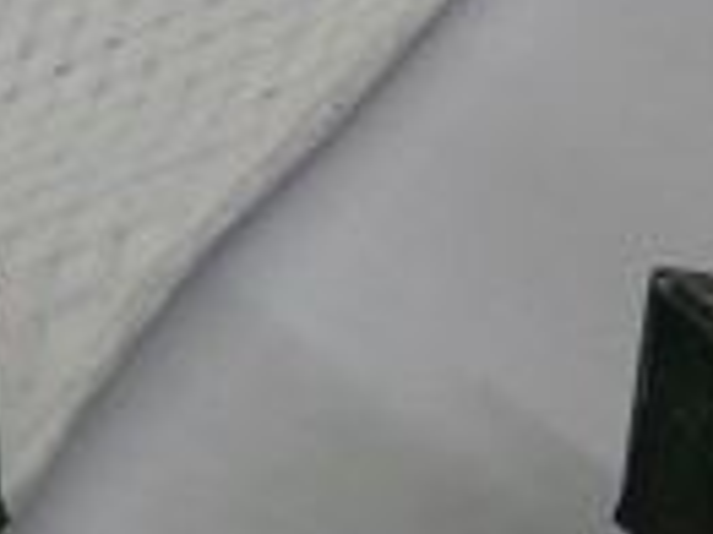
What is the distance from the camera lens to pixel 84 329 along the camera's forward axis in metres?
0.140

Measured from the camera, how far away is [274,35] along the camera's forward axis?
0.532ft

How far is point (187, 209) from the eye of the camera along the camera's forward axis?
14.8 cm

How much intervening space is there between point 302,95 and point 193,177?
18 mm

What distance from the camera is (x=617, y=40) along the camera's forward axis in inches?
6.15

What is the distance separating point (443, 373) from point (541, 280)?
16mm

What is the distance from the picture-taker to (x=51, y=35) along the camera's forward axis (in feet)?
0.546

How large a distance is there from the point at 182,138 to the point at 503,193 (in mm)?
42

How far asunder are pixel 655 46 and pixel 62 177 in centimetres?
7.8

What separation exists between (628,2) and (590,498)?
0.069 meters

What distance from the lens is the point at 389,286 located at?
0.140m

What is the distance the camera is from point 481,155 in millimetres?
149

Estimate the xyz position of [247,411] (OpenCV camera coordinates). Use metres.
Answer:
(-0.013, 0.016, 0.133)

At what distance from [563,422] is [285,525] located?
3.2cm

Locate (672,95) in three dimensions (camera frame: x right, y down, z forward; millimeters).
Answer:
(38, -21, 151)

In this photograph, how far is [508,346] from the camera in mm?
135

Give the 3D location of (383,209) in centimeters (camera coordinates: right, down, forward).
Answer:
(0.3, -0.7, 14.6)

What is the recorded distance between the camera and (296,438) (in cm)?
13.1
